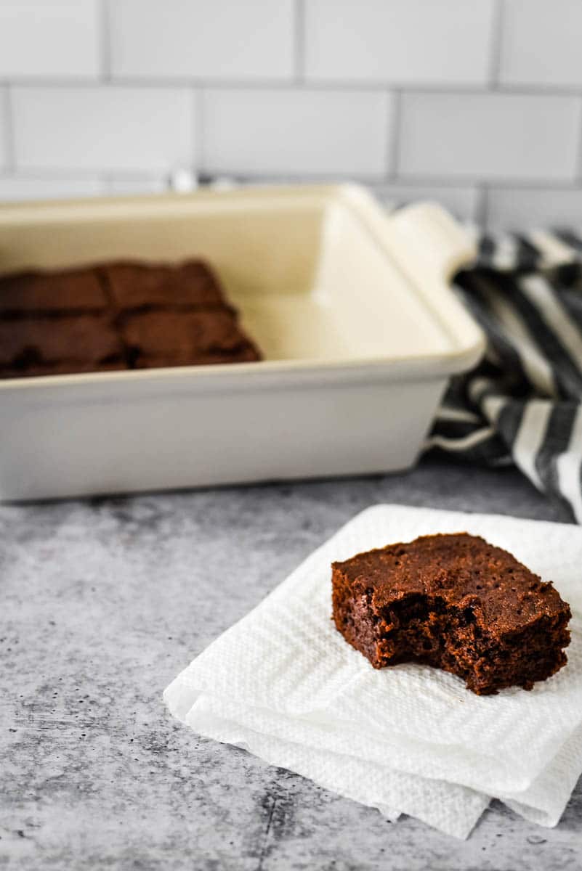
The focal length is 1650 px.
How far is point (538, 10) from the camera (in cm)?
123.2
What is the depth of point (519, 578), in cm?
80.8
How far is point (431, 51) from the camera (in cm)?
124.4
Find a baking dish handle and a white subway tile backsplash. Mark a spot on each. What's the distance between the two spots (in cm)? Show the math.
Baking dish handle: at (433, 239), depth ≈ 106.1 cm
White subway tile backsplash: at (296, 132), depth ≈ 127.7 cm
Difference in the image plane ≈ 13.9 cm
Depth difference = 127.7 - 106.1 = 21.6 cm
Straight-line distance = sqrt(difference in the image plane^2 + depth difference^2) = sqrt(13.9^2 + 21.6^2) = 25.7 cm
